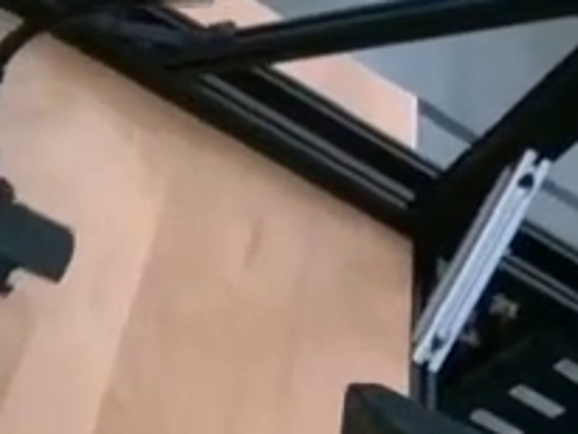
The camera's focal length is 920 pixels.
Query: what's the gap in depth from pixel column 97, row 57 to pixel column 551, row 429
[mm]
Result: The additional distance from the camera to pixel column 551, row 429, beyond pixel column 97, row 57, is 173 millimetres.
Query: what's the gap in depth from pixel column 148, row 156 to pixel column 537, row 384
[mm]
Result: The additional distance from the camera to pixel column 537, row 384, beyond pixel column 148, row 156, is 175 millimetres.
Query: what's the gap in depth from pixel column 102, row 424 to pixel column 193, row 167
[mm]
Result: The additional distance from the camera to pixel column 193, row 167, beyond pixel column 102, row 424, is 162 millimetres.
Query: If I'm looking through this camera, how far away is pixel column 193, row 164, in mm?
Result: Pixel column 193, row 164 has a depth from the camera of 602 millimetres.
